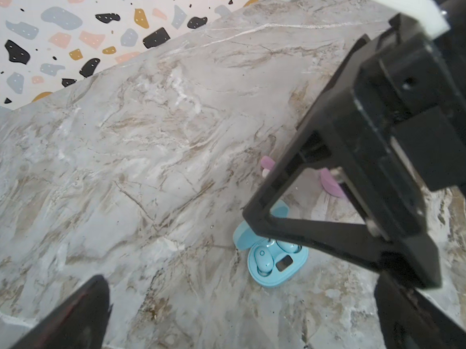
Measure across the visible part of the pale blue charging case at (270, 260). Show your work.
Physical size: about 6.0 cm
Opposite edges: (235, 245), (296, 271)
Apparent size = sqrt((296 - 235)^2 + (271 - 245)^2) = 66 px
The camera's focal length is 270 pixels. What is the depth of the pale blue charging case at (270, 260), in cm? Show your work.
Depth = focal length * physical size / apparent size = 270 * 6.0 / 66 = 24.5 cm
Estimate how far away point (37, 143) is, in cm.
44.0
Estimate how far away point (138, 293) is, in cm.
26.7
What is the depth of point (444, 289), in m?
0.23
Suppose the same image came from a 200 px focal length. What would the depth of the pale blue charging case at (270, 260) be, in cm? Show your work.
Depth = focal length * physical size / apparent size = 200 * 6.0 / 66 = 18.2 cm
